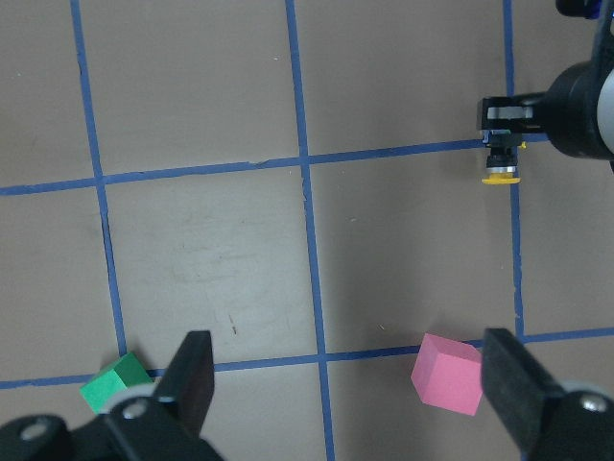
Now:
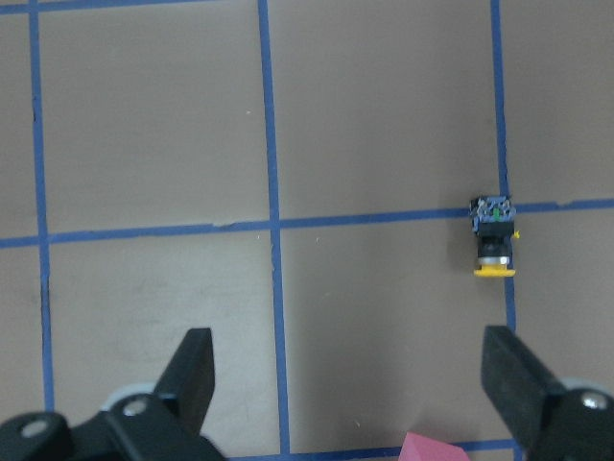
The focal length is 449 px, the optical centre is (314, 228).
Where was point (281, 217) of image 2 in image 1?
[310, 153]
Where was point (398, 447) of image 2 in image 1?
[418, 345]
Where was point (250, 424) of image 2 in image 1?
[291, 331]
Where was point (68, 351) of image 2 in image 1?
[131, 277]
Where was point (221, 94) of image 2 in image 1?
[249, 40]
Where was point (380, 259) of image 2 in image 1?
[399, 187]
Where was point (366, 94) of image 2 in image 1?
[384, 34]
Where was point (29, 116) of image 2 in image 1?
[75, 68]
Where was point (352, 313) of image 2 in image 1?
[375, 235]
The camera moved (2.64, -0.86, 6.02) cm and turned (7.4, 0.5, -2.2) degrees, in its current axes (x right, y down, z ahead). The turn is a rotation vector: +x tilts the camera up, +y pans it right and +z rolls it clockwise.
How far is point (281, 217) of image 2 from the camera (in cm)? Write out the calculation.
Match in image 1: (310, 153)
Lens distortion: small
Corrected for the turn = (310, 153) rotated by (-7.4, -0.5, 2.2) degrees = (308, 211)
Parallax in x = 308 - 281 = 27 px
Pixels from centre = 308 - 314 = -6 px
Depth = (focal length * move right - pixels from centre * move ahead) / parallax = (449 * 2.64 - (-6) * 6.02) / 27 = (1185.36 - (-36.12)) / 27 = 1221.48 / 27 = 45.2 cm
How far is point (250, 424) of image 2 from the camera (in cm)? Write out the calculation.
Match in image 1: (291, 331)
Lens distortion: small
Corrected for the turn = (291, 331) rotated by (-7.4, -0.5, 2.2) degrees = (281, 393)
Parallax in x = 281 - 250 = 31 px
Pixels from centre = 281 - 314 = -33 px
Depth = (focal length * move right - pixels from centre * move ahead) / parallax = (449 * 2.64 - (-33) * 6.02) / 31 = (1185.36 - (-198.66)) / 31 = 1384.02 / 31 = 44.6 cm
